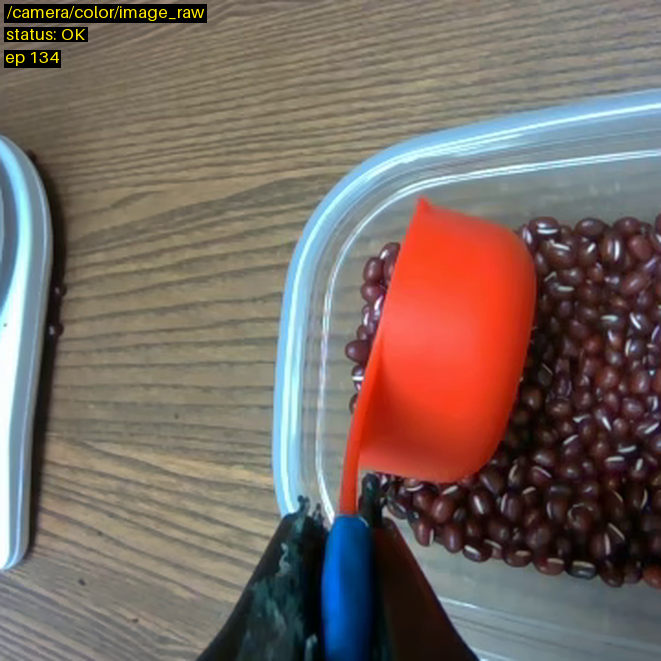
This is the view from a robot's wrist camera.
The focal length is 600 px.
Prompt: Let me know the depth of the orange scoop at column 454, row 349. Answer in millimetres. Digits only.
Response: 115

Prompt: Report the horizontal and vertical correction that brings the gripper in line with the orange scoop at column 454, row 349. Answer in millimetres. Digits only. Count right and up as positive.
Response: (19, 19)

